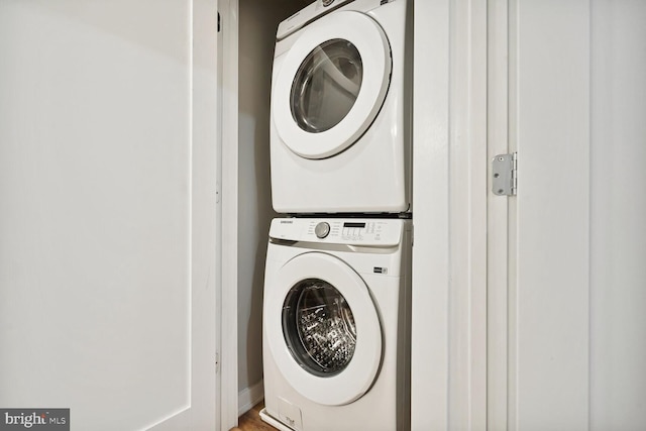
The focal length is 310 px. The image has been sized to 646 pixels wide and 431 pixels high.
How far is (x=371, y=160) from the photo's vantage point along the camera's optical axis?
1.03 m

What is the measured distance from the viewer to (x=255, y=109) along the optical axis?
1.56 m

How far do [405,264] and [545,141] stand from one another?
19.6 inches

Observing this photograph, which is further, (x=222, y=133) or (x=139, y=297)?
(x=222, y=133)

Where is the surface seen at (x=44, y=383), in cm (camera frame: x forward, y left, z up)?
(70, 62, -38)

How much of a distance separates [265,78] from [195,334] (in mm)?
1253

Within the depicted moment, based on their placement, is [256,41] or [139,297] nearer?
[139,297]

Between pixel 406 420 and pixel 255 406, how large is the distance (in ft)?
2.70

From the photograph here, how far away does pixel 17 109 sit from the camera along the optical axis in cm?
65

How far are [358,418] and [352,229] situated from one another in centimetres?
62

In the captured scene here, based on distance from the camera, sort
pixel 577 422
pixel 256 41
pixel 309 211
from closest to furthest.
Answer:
1. pixel 577 422
2. pixel 309 211
3. pixel 256 41

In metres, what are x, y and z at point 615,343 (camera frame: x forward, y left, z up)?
(0.57, -0.53, -0.23)

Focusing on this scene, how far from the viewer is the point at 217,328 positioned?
126 centimetres

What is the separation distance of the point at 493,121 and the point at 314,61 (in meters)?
0.80

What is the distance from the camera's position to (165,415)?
0.93 metres

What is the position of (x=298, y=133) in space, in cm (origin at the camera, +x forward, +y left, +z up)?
(119, 9, 31)

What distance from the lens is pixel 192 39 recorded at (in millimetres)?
994

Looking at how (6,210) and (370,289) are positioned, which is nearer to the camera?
(6,210)

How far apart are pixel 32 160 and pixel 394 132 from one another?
3.00 ft

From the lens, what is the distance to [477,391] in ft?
2.37

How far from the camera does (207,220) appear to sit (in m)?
1.07

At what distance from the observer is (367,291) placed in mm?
1000

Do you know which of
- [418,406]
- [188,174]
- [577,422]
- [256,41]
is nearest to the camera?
[577,422]
